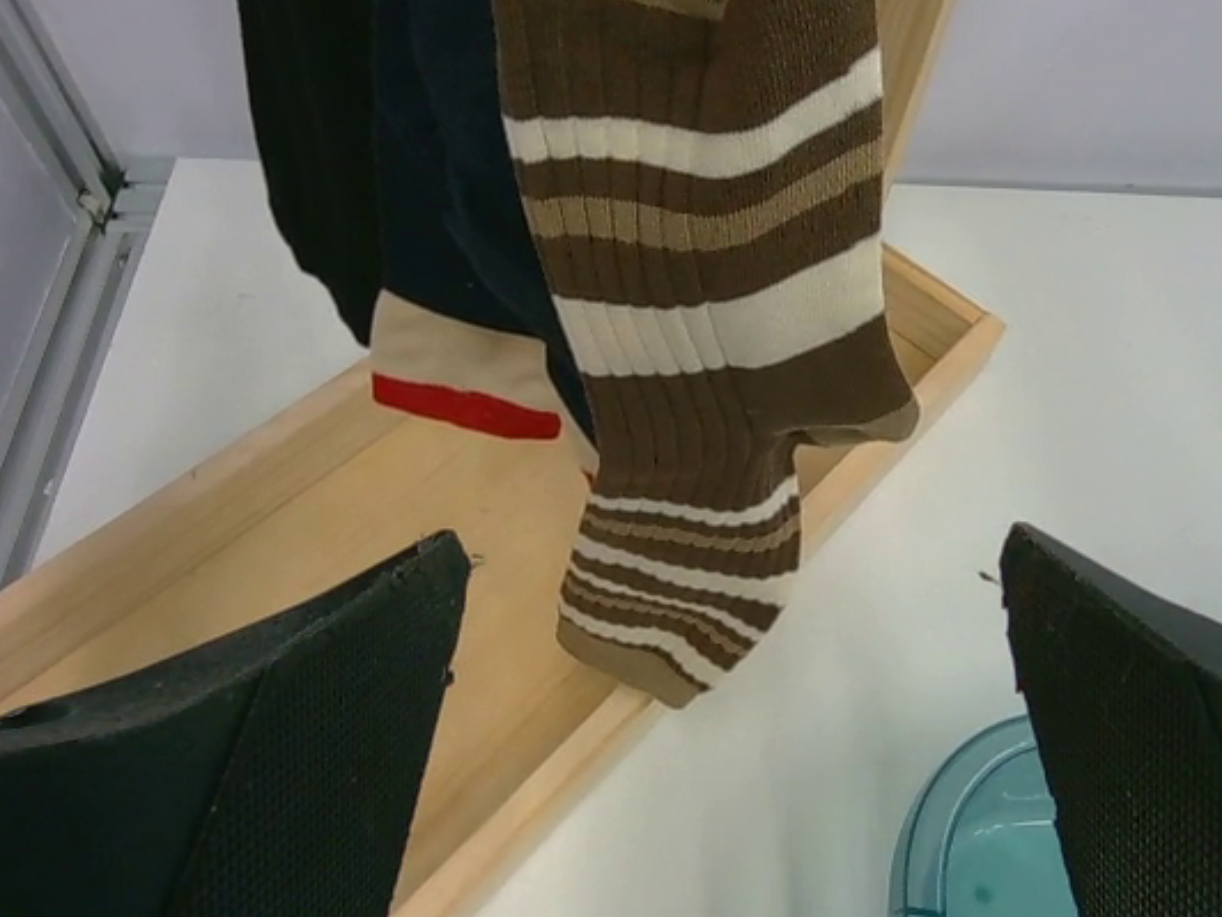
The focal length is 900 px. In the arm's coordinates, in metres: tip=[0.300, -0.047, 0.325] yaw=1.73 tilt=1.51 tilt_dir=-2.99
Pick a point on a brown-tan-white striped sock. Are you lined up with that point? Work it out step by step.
Brown-tan-white striped sock: at (690, 63)
Spot straight below the gripper: (643, 888)
Gap right in the image ≈ -0.011 m (measured parallel to the ground, though from here the point appears right of the landing spot)
Gap up in the image ≈ 0.075 m
Image right, in the arm's axes = (cos(yaw), sin(yaw)) = (cos(1.73), sin(1.73)) = (-0.159, 0.987)
Image up, in the arm's axes = (-sin(yaw), cos(yaw)) = (-0.987, -0.159)
Move = gap right * image right + gap up * image up = -0.011 * (-0.159, 0.987) + 0.075 * (-0.987, -0.159) = (-0.072, -0.023) m
Target = tip + move = (0.300, -0.047) + (-0.072, -0.023) = (0.228, -0.070) m
Length of the move = sqrt((-0.072)^2 + (-0.023)^2) = 0.076 m
Lined up (within 0.02 m)? 0.076 >= 0.02, so no
